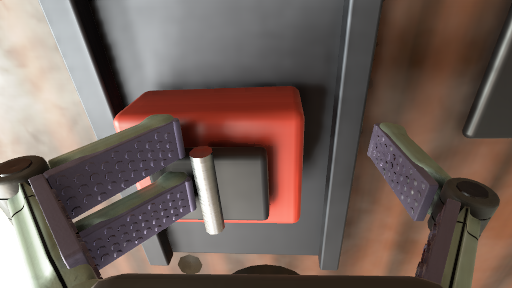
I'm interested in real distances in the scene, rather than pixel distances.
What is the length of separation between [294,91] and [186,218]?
0.281 ft

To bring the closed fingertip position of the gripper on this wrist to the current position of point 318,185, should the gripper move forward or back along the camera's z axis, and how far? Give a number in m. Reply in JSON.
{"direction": "forward", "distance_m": 0.054}

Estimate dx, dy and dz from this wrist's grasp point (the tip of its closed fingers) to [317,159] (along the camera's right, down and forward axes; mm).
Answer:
(37, 10, 43)

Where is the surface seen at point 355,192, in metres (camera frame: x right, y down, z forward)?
(0.074, 0.036, 0.196)

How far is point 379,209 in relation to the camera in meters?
0.203

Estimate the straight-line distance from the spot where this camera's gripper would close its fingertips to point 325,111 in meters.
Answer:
0.049

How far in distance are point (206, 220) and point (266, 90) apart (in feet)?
0.238

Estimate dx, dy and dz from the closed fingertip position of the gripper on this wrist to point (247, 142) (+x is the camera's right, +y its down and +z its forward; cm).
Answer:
(-0.7, -0.1, -1.1)

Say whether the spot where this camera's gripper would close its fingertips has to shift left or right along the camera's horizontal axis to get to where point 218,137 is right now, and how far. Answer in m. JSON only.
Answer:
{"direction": "left", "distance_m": 0.021}

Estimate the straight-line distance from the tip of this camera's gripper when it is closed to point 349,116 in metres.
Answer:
0.051

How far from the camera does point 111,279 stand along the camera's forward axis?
0.073 ft

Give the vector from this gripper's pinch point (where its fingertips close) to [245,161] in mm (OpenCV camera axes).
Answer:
(-8, 8, -18)

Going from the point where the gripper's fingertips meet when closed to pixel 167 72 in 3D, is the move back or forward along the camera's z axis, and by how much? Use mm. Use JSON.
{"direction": "forward", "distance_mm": 19}

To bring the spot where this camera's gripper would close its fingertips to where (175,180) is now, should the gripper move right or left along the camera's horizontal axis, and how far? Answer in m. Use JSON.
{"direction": "left", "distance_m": 0.038}

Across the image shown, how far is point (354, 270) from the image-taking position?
0.800 ft

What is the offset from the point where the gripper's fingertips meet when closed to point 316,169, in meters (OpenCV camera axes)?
(0.038, 0.017, 0.047)

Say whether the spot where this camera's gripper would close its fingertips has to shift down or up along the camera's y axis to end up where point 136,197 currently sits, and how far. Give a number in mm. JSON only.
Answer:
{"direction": "down", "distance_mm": 21}

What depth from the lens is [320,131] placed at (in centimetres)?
16.4

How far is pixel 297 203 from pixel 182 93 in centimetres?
8.5

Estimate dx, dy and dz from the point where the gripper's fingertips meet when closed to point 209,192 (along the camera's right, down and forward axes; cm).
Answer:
(-2.4, 2.2, -1.4)
